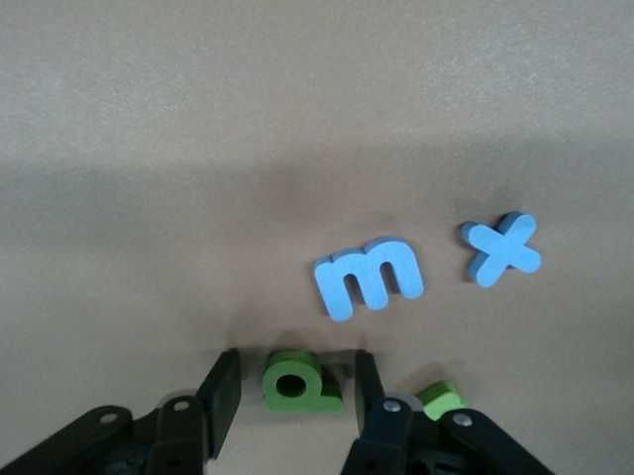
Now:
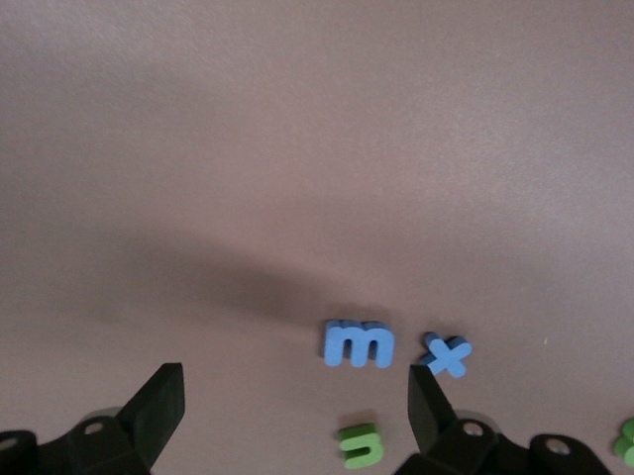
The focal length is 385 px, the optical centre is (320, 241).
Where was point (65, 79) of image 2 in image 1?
out of view
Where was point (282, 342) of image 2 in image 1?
[270, 314]
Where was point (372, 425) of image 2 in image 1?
[443, 383]
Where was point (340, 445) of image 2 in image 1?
hidden
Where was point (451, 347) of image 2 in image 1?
[503, 232]
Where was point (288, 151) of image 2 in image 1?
[150, 51]
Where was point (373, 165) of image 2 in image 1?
[270, 15]
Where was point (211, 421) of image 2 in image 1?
[233, 446]
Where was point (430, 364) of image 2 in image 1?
[482, 268]
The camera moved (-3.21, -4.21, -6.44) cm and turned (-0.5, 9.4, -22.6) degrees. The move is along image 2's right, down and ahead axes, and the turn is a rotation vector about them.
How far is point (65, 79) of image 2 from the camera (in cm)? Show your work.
In image 1: out of view, so can't triangulate
Depth ≈ 16.7 cm
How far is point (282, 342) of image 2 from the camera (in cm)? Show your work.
In image 1: (270, 314)
Lens distortion: small
Without the rotation = (270, 314) rotated by (0.5, -9.4, 22.6) degrees = (181, 275)
Disparity in x = 181 − 282 = -101 px
Pixels from centre = 181 − 320 = -139 px
Depth = (focal length × move right − pixels from centre × move ahead) ÷ disparity = (385 × (-3.21) − (-139) × (-6.44)) ÷ (-101) = (-1235.85 − 895.16) ÷ (-101) = -2131.01 ÷ (-101) = 21.1 cm
